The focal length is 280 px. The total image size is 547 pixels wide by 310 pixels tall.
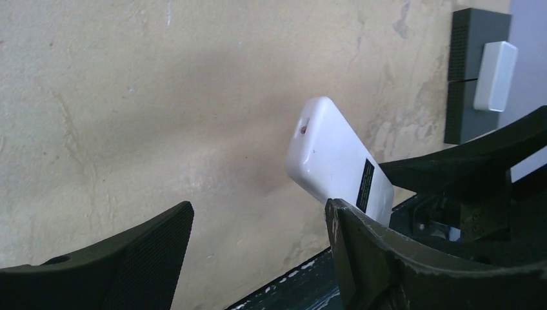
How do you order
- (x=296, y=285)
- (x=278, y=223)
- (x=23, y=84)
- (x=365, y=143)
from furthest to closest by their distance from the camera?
(x=365, y=143) → (x=296, y=285) → (x=278, y=223) → (x=23, y=84)

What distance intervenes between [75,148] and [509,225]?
282 millimetres

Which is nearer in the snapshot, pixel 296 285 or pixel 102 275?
pixel 102 275

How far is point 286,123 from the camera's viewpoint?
27.0cm

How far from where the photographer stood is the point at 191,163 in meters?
0.224

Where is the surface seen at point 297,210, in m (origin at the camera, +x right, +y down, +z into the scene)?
(0.021, 0.057, 0.300)

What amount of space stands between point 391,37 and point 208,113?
25.3 centimetres

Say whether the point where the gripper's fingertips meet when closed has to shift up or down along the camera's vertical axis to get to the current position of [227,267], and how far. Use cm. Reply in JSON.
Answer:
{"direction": "down", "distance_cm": 7.9}

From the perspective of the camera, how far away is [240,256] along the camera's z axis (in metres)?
0.269

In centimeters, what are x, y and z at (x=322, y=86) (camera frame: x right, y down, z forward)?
(4.6, -7.4, 28.8)

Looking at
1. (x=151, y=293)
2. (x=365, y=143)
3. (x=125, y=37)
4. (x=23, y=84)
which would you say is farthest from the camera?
(x=365, y=143)

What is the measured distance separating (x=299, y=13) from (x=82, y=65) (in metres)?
0.183

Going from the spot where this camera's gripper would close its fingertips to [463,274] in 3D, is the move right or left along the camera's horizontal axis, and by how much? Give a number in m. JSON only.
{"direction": "right", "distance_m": 0.039}

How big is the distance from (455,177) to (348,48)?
0.566 ft

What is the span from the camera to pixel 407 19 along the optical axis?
1.148ft

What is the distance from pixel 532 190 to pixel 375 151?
0.630 ft

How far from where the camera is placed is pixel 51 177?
0.173m

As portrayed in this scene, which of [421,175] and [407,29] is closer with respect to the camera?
[421,175]

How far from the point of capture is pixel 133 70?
0.618 feet

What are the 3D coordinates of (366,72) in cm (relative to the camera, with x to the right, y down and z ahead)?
(10.4, -10.0, 32.4)

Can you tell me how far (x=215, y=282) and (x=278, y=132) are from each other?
152 mm

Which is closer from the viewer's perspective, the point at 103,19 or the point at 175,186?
the point at 103,19

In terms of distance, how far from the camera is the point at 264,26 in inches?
9.38

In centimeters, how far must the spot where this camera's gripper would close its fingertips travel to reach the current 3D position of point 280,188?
13.4

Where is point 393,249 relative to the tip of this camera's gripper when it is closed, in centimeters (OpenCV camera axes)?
(4.2, 0.3, -6.8)

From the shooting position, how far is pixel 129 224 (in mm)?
205

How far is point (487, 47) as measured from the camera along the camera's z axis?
42.9cm
